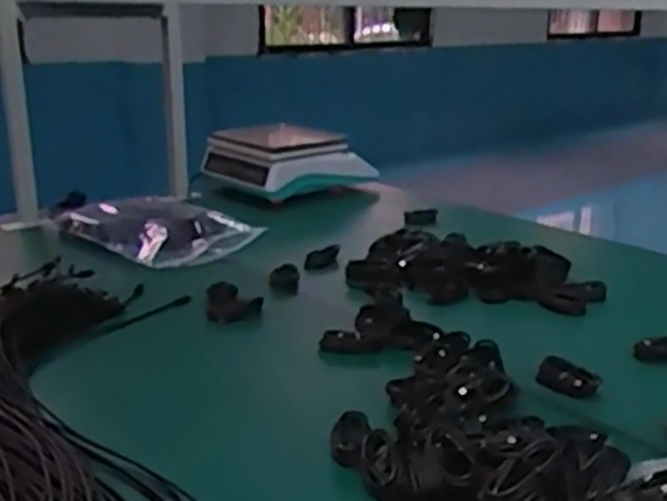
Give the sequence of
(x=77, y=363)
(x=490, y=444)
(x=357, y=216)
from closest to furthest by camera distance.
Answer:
(x=490, y=444)
(x=77, y=363)
(x=357, y=216)

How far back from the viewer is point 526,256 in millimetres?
1208

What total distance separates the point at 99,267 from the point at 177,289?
0.118m

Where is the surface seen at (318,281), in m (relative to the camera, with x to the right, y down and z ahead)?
(-0.022, 0.047, 1.215)

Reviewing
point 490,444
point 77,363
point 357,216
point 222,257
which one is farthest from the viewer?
point 357,216

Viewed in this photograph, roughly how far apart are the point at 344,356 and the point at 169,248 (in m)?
0.441

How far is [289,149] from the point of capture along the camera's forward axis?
63.03 inches

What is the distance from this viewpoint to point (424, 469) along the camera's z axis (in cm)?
65.4

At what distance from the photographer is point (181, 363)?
1.053 m

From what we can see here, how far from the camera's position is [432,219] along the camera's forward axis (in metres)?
1.537

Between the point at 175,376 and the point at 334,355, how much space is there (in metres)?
0.219

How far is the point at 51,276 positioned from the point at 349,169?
789 millimetres

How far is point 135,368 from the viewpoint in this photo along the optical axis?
3.362 ft

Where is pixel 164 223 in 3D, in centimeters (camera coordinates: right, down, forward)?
(-27.8, -4.5, 133.0)

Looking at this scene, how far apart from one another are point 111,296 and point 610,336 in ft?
2.228

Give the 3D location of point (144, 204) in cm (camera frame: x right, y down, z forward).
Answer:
(-33.5, -8.2, 143.6)

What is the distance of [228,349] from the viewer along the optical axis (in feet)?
3.566

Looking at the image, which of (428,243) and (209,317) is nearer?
(209,317)

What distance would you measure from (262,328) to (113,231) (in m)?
0.421

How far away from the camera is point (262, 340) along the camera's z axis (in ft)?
3.611

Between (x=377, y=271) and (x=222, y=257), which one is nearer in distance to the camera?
(x=377, y=271)

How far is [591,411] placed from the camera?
0.857m
